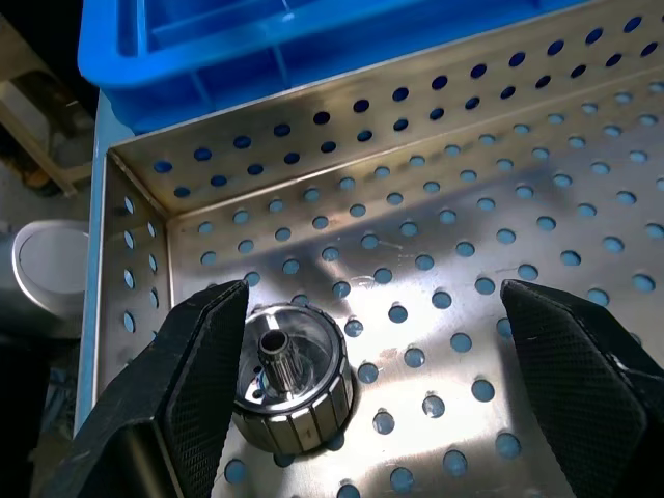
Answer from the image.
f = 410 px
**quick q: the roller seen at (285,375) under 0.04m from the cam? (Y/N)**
N

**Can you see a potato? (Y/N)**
N

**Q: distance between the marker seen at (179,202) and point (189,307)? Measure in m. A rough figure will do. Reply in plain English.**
No marker in view, so I can't say.

